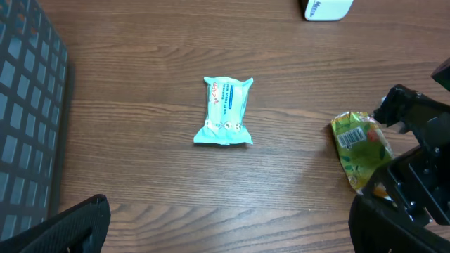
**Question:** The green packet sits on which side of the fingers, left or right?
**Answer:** Right.

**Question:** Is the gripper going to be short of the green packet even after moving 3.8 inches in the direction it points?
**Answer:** Yes.

